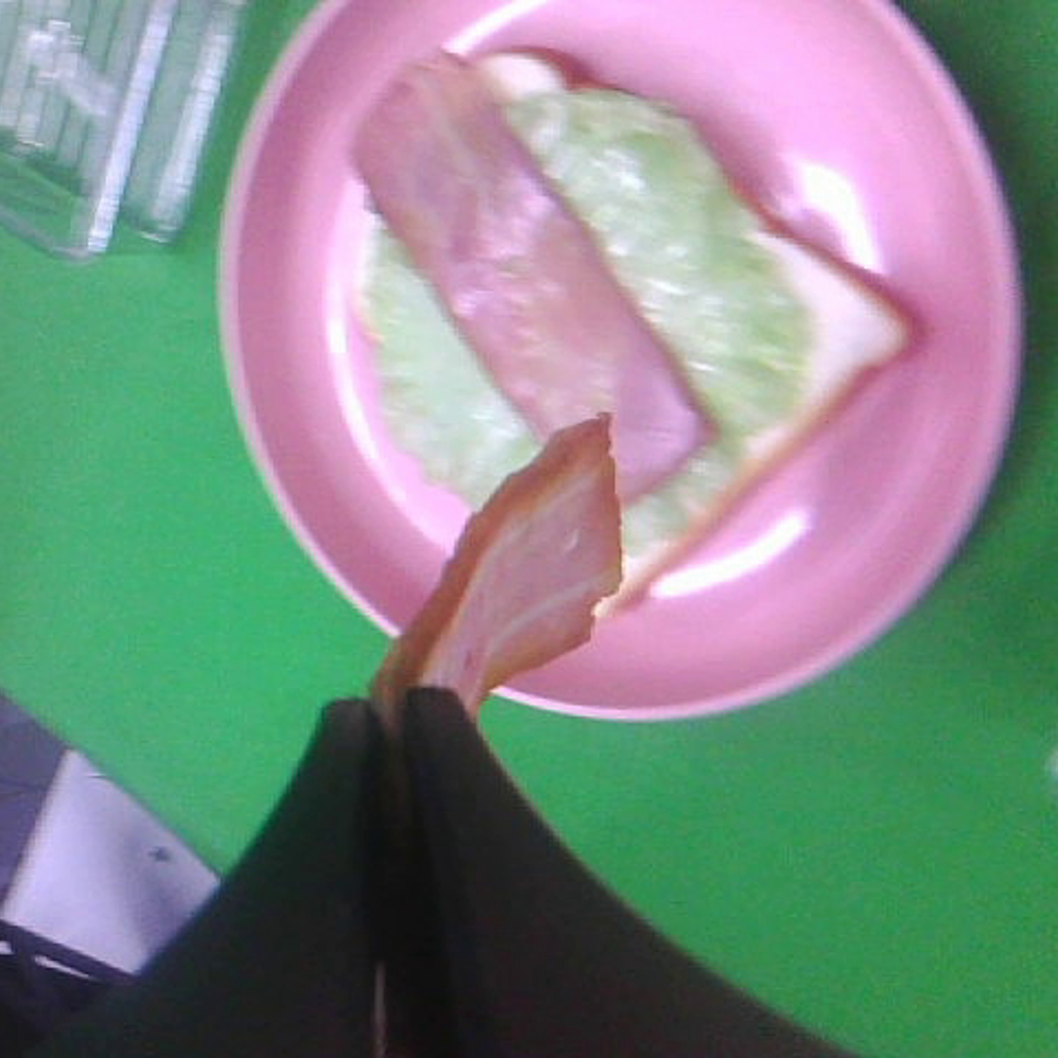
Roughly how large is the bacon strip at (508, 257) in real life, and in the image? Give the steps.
True span ~ 12.9 cm
Edge pixels: (392, 86), (659, 480)
Span in the image = sqrt((659 - 392)**2 + (480 - 86)**2) = 476 px
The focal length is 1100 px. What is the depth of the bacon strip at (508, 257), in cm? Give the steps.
Depth = focal length * true span / span in the image = 1100 * 12.9 / 476 = 29.8 cm
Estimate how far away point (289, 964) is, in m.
0.070
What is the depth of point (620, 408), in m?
0.278
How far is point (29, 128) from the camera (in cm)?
40.1
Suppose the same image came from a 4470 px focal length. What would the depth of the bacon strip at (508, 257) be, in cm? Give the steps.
Depth = focal length * true span / span in the image = 4470 * 12.9 / 476 = 121.1 cm
